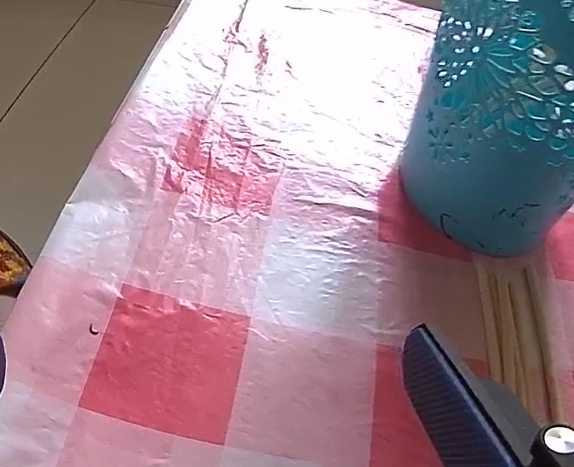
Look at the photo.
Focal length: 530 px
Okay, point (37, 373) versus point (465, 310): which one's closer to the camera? point (37, 373)
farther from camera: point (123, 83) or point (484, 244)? point (123, 83)
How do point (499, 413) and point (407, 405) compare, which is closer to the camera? point (499, 413)
